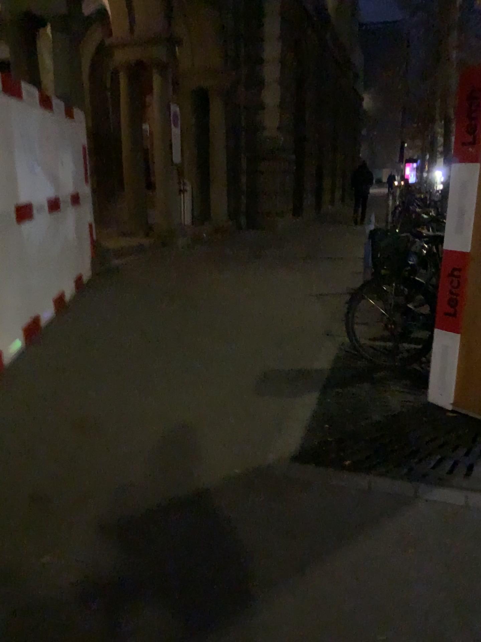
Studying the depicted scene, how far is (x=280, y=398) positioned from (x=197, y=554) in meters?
1.58

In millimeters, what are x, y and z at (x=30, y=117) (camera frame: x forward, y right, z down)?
(4578, -1809, -1692)

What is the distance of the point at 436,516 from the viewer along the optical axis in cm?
227

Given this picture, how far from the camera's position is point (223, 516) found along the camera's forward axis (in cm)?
229

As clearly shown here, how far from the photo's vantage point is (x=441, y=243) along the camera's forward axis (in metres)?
3.25

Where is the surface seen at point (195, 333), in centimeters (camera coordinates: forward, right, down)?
(477, -40, 18)

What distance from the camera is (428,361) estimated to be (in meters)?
3.50

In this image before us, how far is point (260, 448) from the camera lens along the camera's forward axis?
2.89 metres

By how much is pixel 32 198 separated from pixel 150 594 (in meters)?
3.69

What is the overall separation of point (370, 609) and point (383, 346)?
2391 mm

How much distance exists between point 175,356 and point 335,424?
5.00 feet

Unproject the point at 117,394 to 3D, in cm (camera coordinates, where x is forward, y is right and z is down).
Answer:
(351, -81, 53)

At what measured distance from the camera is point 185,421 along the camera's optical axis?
3.15 metres

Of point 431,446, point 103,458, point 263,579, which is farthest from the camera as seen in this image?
point 431,446

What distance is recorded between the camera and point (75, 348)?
14.3 ft

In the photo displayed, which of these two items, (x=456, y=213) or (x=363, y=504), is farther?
(x=456, y=213)

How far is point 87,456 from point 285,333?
2451mm

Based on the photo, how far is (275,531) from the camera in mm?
2188

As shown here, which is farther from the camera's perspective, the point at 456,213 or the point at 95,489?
the point at 456,213

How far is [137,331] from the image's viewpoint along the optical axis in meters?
4.80

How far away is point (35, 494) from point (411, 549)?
1.65 meters

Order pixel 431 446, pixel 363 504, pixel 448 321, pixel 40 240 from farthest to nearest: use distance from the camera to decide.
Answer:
pixel 40 240, pixel 448 321, pixel 431 446, pixel 363 504
